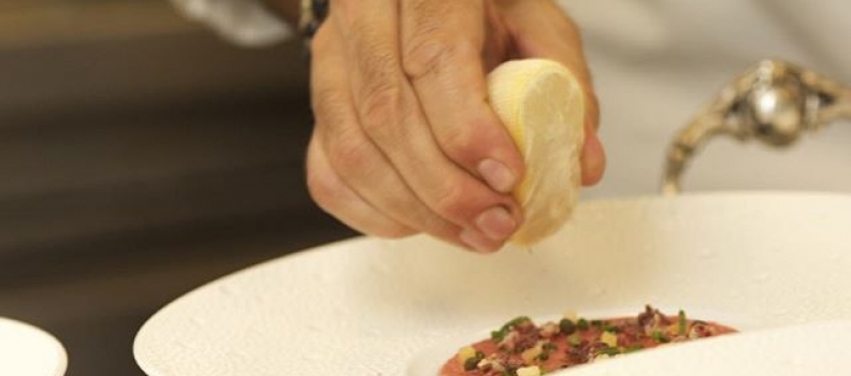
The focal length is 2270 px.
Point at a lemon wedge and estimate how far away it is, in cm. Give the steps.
Pixel: (542, 139)
Edge pixels: (533, 59), (550, 233)
Size in the image = sqrt((550 - 533)^2 + (233 - 59)^2) = 175 px
Actual size: about 6.3 cm
Distance = focal length * actual size / size in the image = 2270 * 6.3 / 175 = 81.7 cm
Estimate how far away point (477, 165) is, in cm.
80.1
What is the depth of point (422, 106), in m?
0.809
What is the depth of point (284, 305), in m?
0.874
